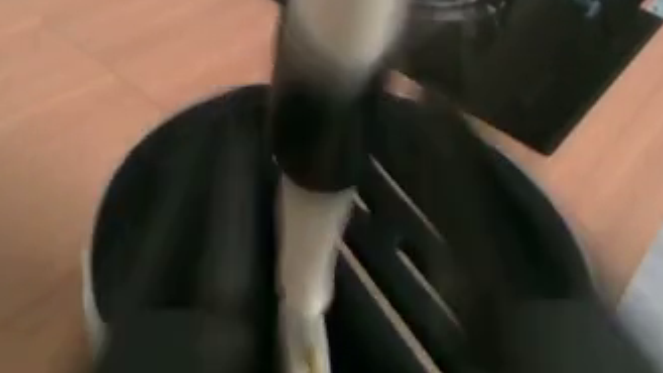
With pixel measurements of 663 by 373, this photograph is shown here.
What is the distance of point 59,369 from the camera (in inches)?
13.78

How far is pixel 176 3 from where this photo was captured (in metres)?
0.610

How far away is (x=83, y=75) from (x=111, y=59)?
0.031m

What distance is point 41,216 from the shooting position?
0.419 metres

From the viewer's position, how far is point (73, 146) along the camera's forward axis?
468 millimetres

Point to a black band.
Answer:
(317, 119)

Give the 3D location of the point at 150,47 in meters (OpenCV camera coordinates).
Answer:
(-0.160, -0.123, 0.563)

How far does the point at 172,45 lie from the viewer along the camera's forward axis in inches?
22.48

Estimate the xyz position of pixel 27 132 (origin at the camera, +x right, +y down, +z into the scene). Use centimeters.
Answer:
(-22.4, -4.0, 46.8)

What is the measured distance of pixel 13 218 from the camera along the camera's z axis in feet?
1.354

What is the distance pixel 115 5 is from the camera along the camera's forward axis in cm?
58.8

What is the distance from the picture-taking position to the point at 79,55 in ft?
1.752
